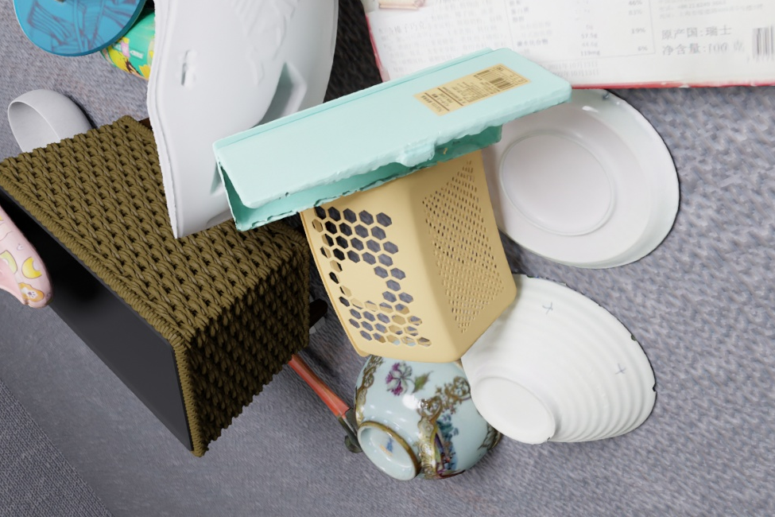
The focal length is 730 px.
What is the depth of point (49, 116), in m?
0.93
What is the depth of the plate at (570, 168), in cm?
51.9
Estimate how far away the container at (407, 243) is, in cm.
58.9
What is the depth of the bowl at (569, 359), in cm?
61.4
